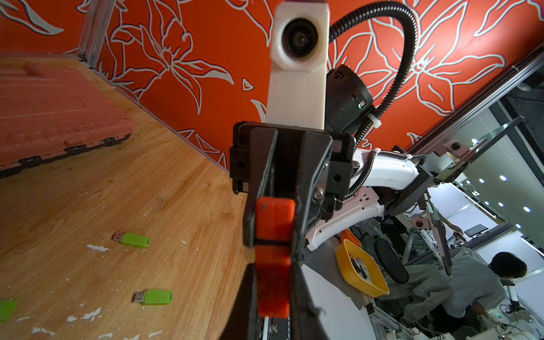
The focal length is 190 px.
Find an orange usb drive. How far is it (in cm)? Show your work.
Location: (274, 288)
Edges: (269, 317), (276, 198)
Size in the image = √((276 - 269)² + (317 - 198)²) = 119 px
Physical size ≈ 5.3 cm
Distance from the camera = focal length × physical size / size in the image = 190 × 5.3 / 119 = 8.5 cm
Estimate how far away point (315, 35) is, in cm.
12.8
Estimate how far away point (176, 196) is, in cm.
47.6
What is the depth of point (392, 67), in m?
0.580
